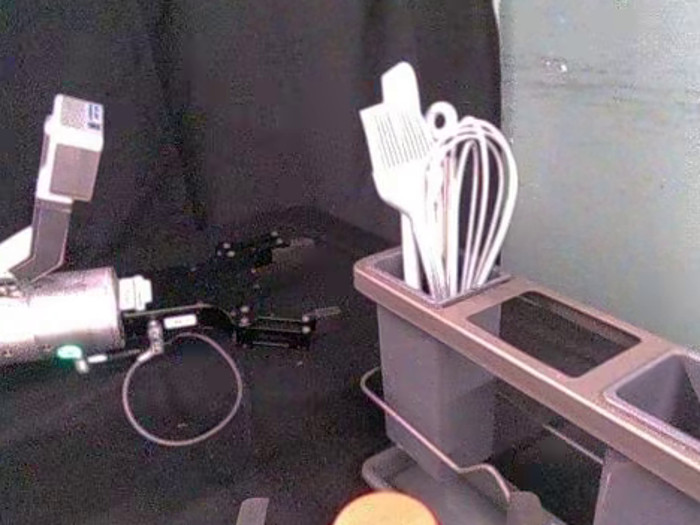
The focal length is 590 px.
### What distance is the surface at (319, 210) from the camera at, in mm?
The surface at (319, 210) sits about 935mm away.

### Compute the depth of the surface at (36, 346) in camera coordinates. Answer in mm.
It's about 375mm away.

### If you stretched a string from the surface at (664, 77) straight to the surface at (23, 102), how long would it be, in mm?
It comes to 785mm.

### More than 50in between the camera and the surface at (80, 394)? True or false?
False.

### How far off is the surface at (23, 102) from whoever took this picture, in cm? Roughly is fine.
71cm.

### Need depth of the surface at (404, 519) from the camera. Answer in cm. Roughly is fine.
15cm, roughly.

